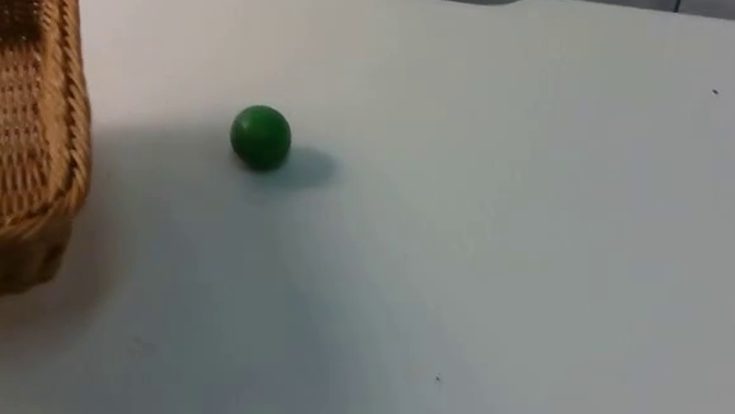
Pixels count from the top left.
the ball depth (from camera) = 53.6 centimetres.
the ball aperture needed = 4.2 centimetres.
